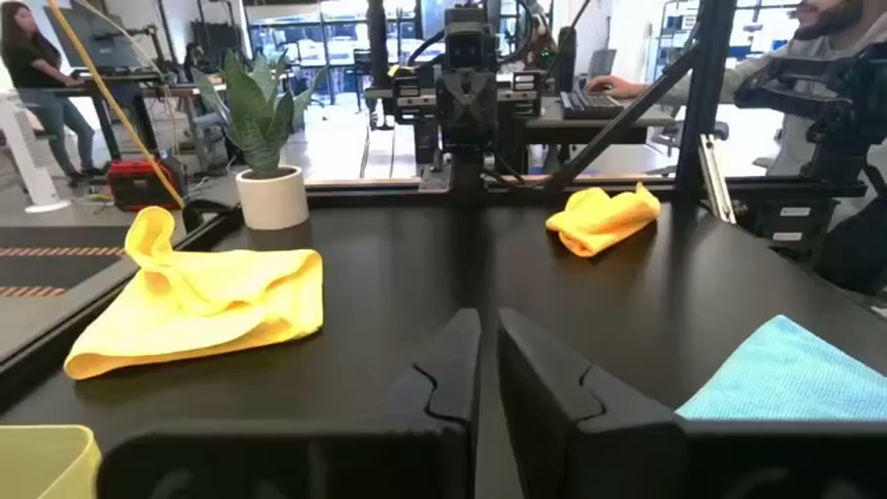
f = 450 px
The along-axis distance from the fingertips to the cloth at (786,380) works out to 6.6 in.
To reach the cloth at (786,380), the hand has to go right.
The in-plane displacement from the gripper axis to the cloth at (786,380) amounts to 9.0 in right and 5.3 in down.
